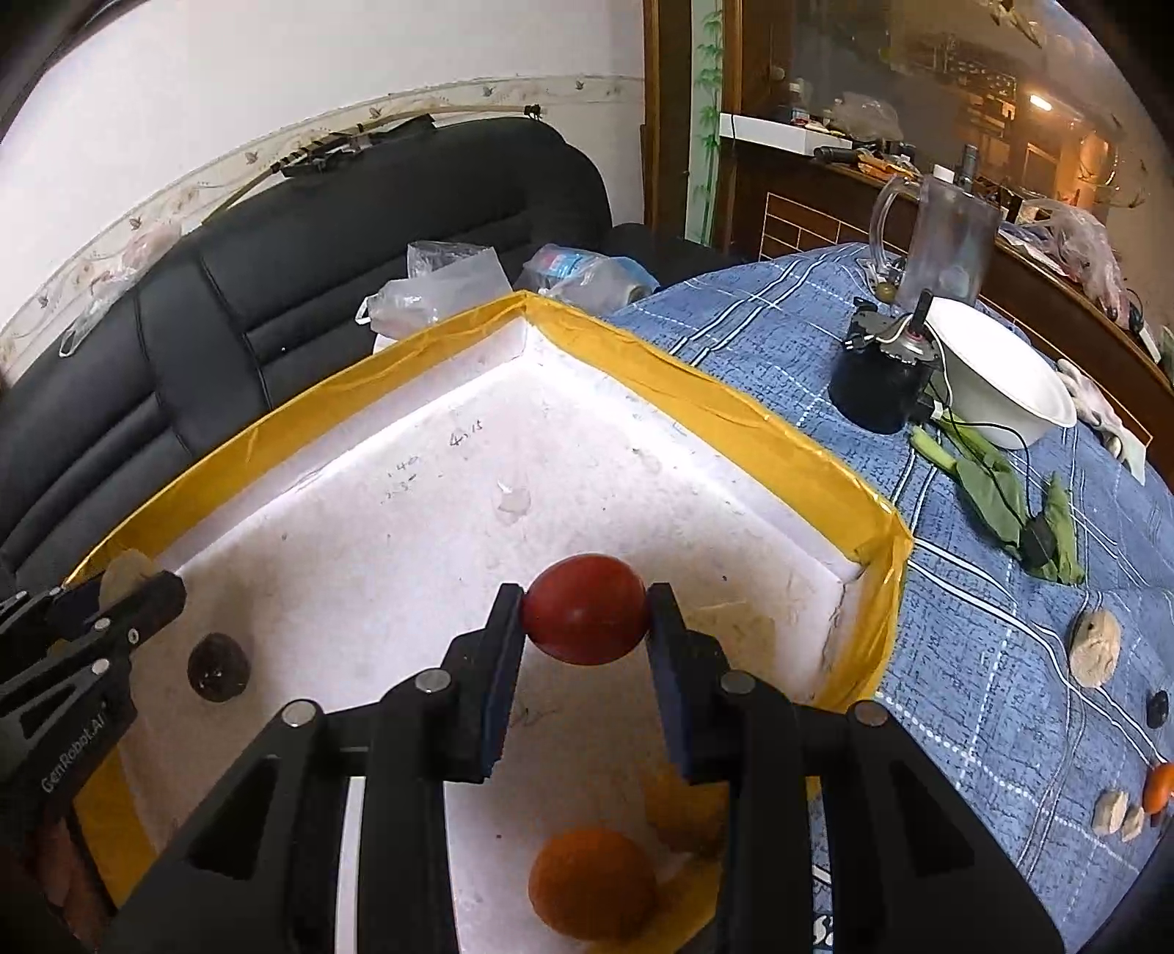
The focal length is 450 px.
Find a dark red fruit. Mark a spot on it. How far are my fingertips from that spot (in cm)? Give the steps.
Where the fingertips would meet: at (585, 608), depth ≈ 12.9 cm
Dark red fruit: at (585, 618), depth ≈ 9.4 cm
Forward = object depth − fingertip depth = 9.4 − 12.9 = -3.5 cm
Right of the fingertips ≈ 0.0 cm
Down from the fingertips ≈ -0.8 cm
Total distance = √(forward² + right² + down²) = √((-3.5)² + 0.0² + (-0.8)²) = 3.6 cm
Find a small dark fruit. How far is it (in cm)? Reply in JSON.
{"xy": [218, 667], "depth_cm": 10.9}
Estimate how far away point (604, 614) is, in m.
0.094
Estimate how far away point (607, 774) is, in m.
0.115
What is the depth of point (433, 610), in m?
0.149
